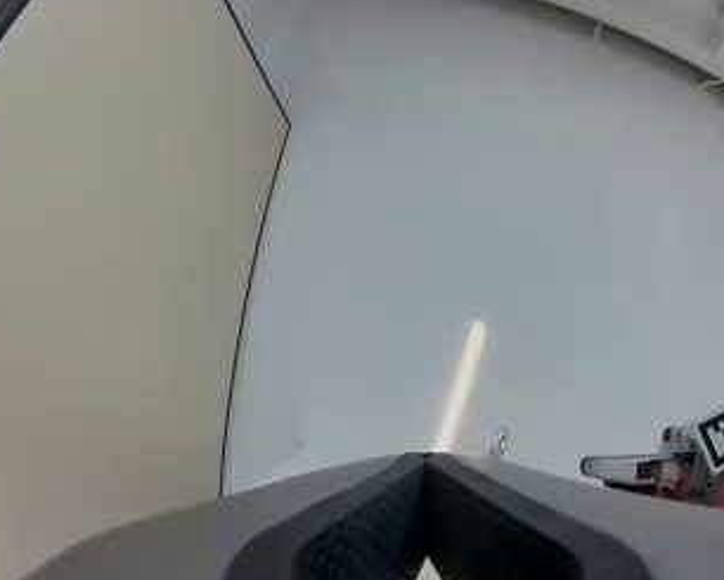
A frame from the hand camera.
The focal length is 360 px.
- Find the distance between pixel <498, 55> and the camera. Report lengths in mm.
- Approx. 1245 millimetres
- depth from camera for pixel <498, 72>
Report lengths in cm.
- Approx. 122.7 centimetres
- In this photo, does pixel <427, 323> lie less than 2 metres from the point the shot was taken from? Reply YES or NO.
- YES
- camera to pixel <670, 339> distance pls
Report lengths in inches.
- Approx. 37.0 inches
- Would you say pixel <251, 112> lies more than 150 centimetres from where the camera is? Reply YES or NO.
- NO
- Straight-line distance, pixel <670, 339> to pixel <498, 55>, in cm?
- Approx. 130.8 centimetres
